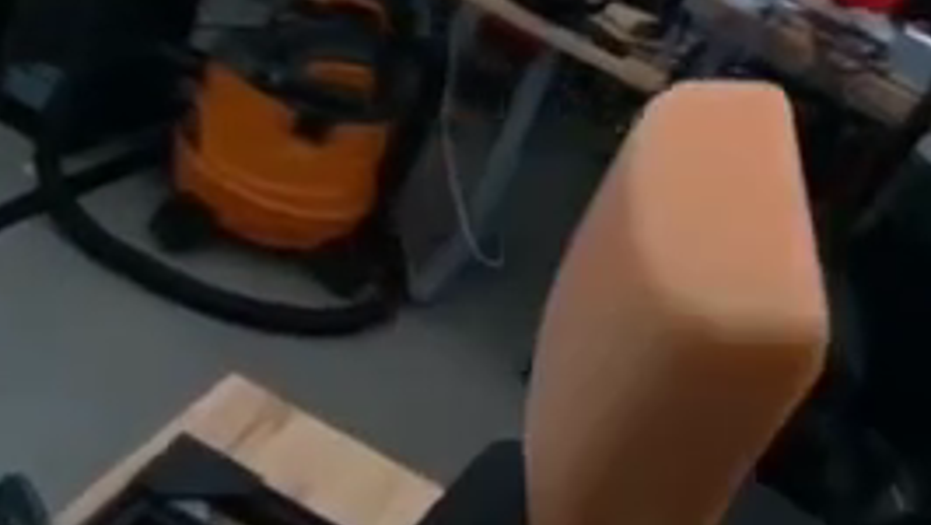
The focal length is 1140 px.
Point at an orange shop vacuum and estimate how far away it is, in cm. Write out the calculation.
Position in the image: (288, 145)
Opposite edges: (136, 280), (418, 112)
Size in the image = √((418 − 136)² + (280 − 112)²) = 328 px
Actual size ≈ 79.7 cm
Depth = focal length × actual size ÷ size in the image = 1140 × 79.7 ÷ 328 = 277.0 cm
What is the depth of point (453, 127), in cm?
360.4
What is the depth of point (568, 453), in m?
0.076
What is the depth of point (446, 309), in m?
2.905
